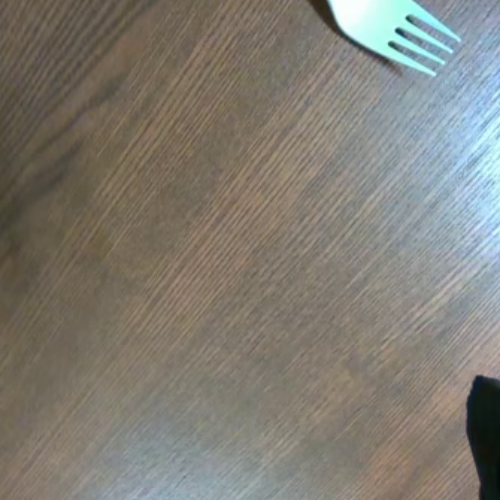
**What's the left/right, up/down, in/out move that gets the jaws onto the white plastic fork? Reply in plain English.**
To get to the white plastic fork: 69 millimeters to the right, 71 millimeters up and 154 millimeters forward.

